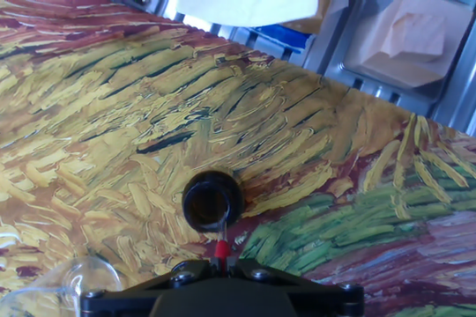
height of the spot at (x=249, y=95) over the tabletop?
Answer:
About 0.0 inches
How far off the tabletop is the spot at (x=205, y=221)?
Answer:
About 3.9 inches
